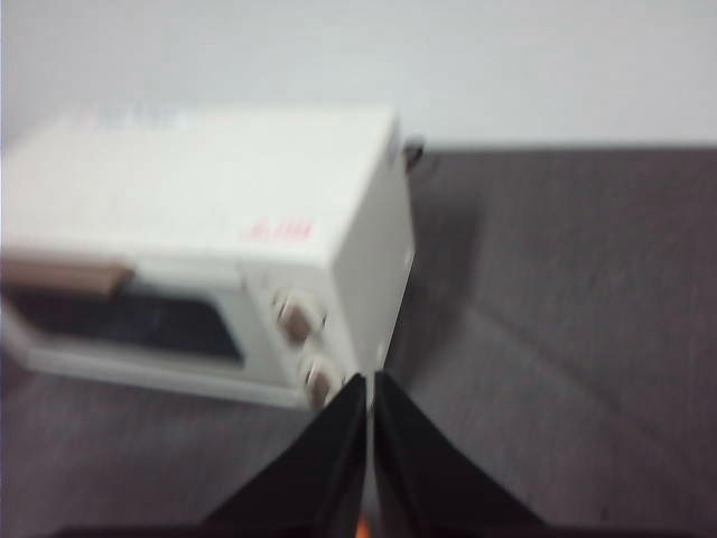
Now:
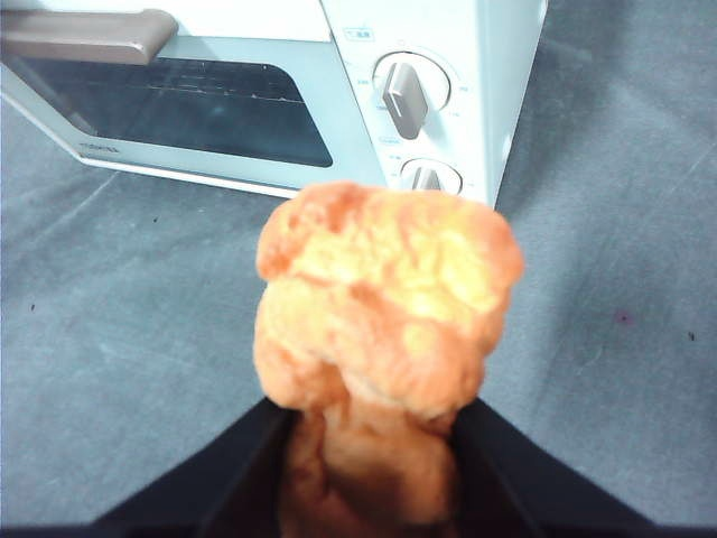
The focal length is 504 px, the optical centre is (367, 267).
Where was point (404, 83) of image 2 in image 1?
[294, 308]
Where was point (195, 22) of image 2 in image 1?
[147, 275]
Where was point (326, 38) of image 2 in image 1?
[240, 283]
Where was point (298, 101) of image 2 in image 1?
[221, 322]
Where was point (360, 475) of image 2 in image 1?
moved
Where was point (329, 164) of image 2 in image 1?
[244, 368]
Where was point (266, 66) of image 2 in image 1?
[197, 299]
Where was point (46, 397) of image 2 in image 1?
out of view
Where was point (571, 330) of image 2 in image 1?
hidden
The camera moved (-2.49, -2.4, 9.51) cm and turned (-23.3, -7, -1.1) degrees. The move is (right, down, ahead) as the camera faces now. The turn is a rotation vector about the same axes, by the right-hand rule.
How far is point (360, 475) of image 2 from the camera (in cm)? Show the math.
Match in image 1: it moved, so can't triangulate
Depth ≈ 8.4 cm
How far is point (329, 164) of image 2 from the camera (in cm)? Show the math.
Match in image 1: (244, 368)
Lens distortion: small
With the camera's turn undone = (244, 368) rotated by (23.3, 7, 1.1) degrees = (308, 158)
Disparity in x = 308 - 329 = -21 px
Pixels from centre = 308 - 367 = -59 px
Depth = (focal length * move right - pixels from centre * move ahead) / disparity = (504 * (-2.49) - (-59) * 9.51) / (-21) = (-1254.96 - (-561.09)) / (-21) = -693.87 / (-21) = 33.0 cm
